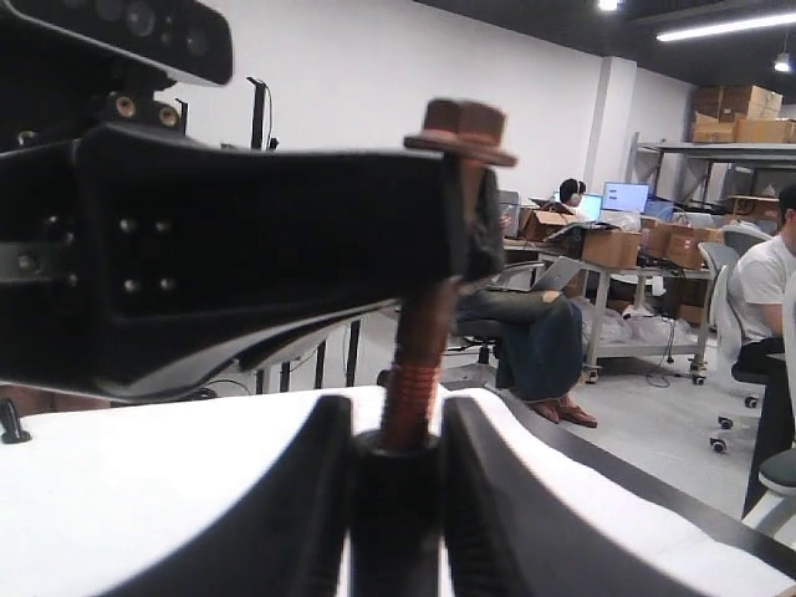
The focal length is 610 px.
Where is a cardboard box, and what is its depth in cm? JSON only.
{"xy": [684, 254], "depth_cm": 371.4}
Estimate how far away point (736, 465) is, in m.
2.61
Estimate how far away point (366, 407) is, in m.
0.71
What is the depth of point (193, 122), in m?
3.91
